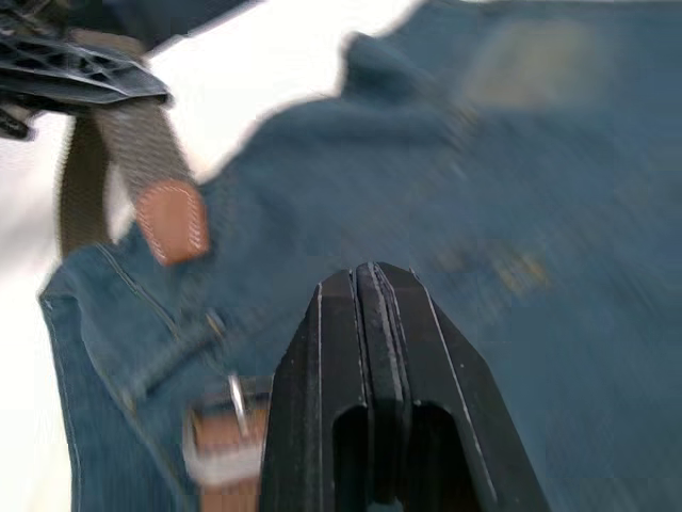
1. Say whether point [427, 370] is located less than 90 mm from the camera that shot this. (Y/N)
Y.
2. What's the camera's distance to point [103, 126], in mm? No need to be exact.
208
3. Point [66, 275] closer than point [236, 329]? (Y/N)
N.
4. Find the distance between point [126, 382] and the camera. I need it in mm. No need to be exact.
196
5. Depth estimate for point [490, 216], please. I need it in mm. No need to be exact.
231
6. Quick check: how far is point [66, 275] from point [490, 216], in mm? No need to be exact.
254
